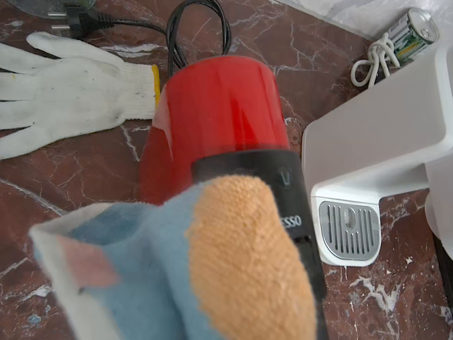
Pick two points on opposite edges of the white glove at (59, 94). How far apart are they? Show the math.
Actual size ≈ 12.8 cm
Endpoints: (43, 31), (70, 136)
Apparent size = √((70 − 43)² + (136 − 31)²) = 108 px
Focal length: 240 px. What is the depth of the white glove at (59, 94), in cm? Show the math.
Depth = focal length × actual size ÷ apparent size = 240 × 12.8 ÷ 108 = 28.4 cm
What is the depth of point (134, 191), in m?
0.290
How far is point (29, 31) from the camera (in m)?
0.298
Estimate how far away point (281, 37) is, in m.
0.426
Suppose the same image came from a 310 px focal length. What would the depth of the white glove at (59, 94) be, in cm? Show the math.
Depth = focal length × actual size ÷ apparent size = 310 × 12.8 ÷ 108 = 36.7 cm
